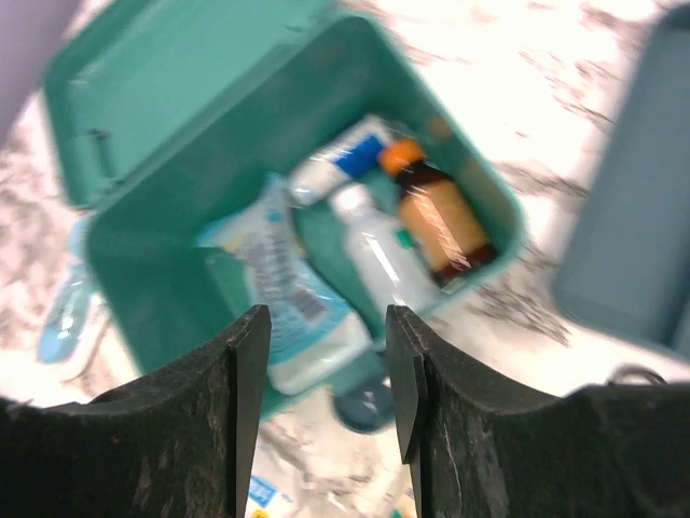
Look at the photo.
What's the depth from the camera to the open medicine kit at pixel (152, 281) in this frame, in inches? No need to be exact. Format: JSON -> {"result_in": 11}
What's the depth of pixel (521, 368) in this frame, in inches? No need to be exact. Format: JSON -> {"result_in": 12}
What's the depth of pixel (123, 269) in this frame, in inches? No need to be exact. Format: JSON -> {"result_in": 10}
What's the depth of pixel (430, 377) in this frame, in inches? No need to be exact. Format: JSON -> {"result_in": 3}
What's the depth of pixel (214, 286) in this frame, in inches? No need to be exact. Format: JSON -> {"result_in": 14}
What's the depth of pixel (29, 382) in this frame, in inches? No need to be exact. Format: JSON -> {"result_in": 16}
